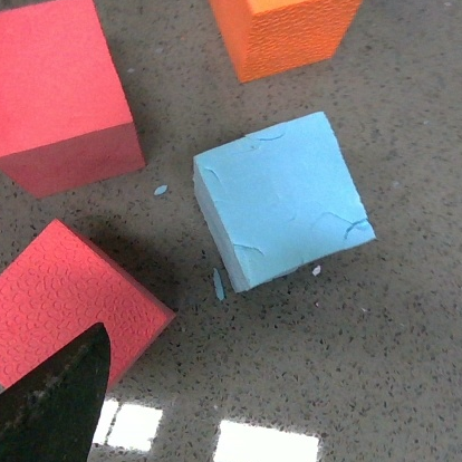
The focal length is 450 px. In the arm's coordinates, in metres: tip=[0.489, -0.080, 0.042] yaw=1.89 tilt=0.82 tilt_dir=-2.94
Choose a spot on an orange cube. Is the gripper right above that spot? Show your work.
Orange cube: at (280, 25)
Where the gripper would land: (232, 370)
Offset right in the picture ≈ 0.010 m
Offset up in the picture ≈ 0.156 m
Picture right, in the arm's axes = (cos(yaw), sin(yaw)) = (cos(1.89), sin(1.89)) = (-0.314, 0.949)
Picture up, in the arm's axes = (-sin(yaw), cos(yaw)) = (-0.949, -0.314)
Move = offset right · picture right + offset up · picture up = 0.010 · (-0.314, 0.949) + 0.156 · (-0.949, -0.314) = (-0.151, -0.039) m
Target = tip + move = (0.489, -0.080) + (-0.151, -0.039) = (0.338, -0.119) m
Distance to move = √((-0.151)² + (-0.039)²) = 0.156 m
Lined up (within 0.02 m)? 0.156 ≥ 0.02, so no
